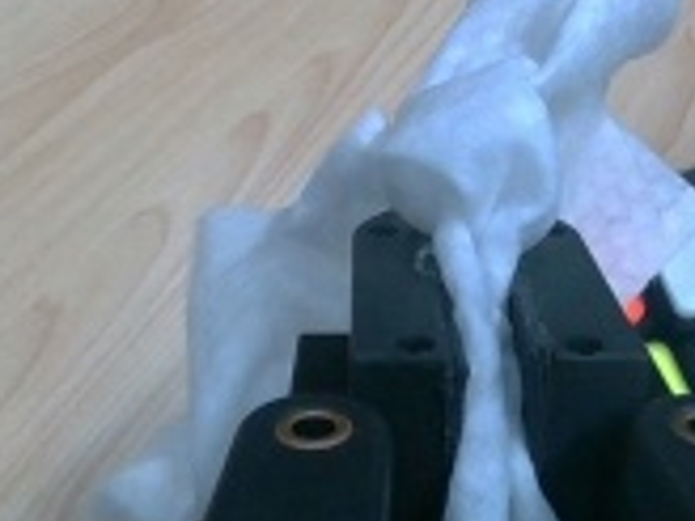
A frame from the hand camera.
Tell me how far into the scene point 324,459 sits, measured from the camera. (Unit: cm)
about 7.0cm
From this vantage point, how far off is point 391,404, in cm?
about 8.2cm
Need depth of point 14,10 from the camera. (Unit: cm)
about 31.6cm
